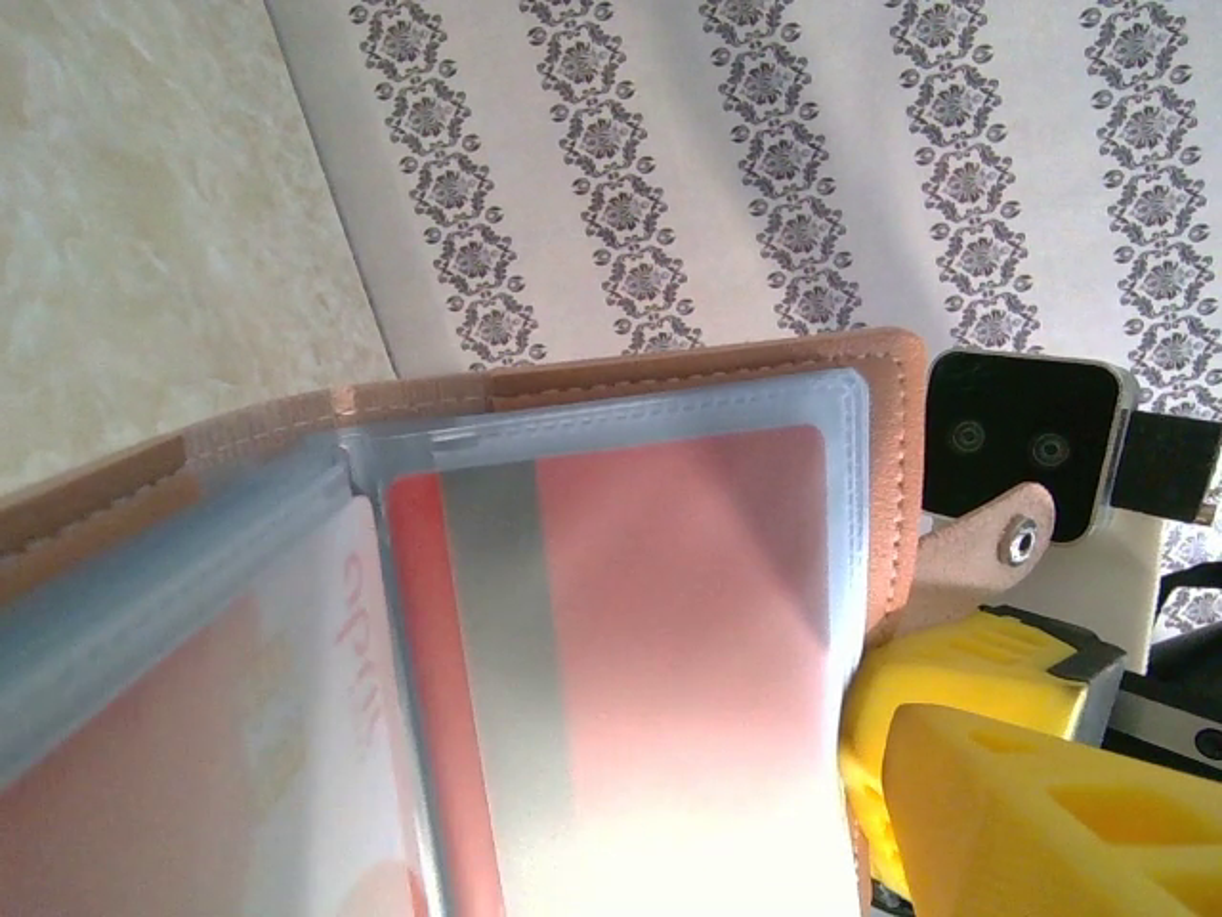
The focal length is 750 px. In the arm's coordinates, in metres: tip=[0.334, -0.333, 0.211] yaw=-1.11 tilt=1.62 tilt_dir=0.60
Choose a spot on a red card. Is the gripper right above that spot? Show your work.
Red card: pixel (669, 612)
Where the gripper would land: (545, 754)
Error right in the picture ≈ -0.009 m, after correcting for the viewing angle (in raw pixels, the point is right of the landing spot)
Error up in the picture ≈ 0.009 m
Picture right, in the arm's axes = (cos(yaw), sin(yaw)) = (cos(-1.11), sin(-1.11)) = (0.445, -0.896)
Picture up, in the arm's axes = (-sin(yaw), cos(yaw)) = (0.896, 0.445)
Move = error right × picture right + error up × picture up = -0.009 × (0.445, -0.896) + 0.009 × (0.896, 0.445) = (0.004, 0.012) m
Goal = tip + move = (0.334, -0.333) + (0.004, 0.012) = (0.338, -0.321) m
Distance to move = √(0.004² + 0.012²) = 0.013 m
Lined up (within 0.02 m)? 0.013 < 0.02, so yes
